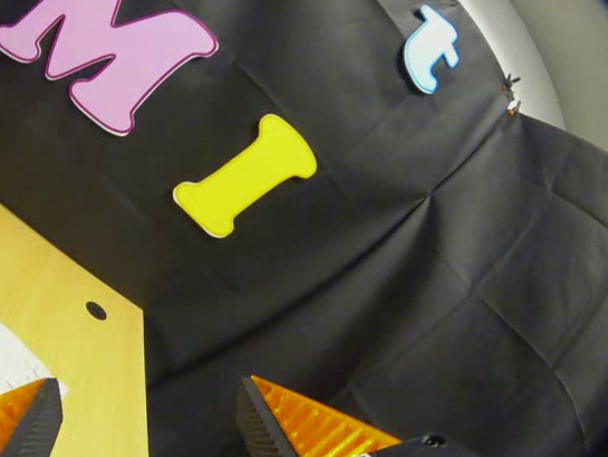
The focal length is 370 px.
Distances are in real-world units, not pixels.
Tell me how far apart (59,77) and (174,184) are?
0.331m

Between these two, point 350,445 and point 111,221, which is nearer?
point 350,445

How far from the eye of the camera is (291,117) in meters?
0.676

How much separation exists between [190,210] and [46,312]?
0.370 metres

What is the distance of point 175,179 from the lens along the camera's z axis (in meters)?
0.667

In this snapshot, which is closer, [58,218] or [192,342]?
[58,218]

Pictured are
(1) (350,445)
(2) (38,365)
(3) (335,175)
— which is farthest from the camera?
(3) (335,175)

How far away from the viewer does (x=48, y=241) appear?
2.126 ft

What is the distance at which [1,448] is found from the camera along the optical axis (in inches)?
2.17

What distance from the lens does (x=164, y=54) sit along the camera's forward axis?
1.719 ft

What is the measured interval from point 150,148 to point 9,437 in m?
0.640

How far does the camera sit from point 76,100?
0.507 m

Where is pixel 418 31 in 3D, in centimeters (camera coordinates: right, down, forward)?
(30.9, -46.0, 65.8)

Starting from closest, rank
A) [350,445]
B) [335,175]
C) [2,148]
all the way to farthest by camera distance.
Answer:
1. [350,445]
2. [2,148]
3. [335,175]

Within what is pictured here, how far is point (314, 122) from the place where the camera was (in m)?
0.696

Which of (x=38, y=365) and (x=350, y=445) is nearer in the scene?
(x=350, y=445)

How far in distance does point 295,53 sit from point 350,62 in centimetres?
12.0

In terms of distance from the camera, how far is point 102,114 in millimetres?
541

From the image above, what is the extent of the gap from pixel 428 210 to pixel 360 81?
0.412 m

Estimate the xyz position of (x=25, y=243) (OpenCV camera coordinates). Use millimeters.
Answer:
(-557, 37, 561)

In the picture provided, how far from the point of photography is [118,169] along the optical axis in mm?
615

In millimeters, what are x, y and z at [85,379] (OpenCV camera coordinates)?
(-313, 276, 433)

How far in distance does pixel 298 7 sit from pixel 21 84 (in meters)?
0.551
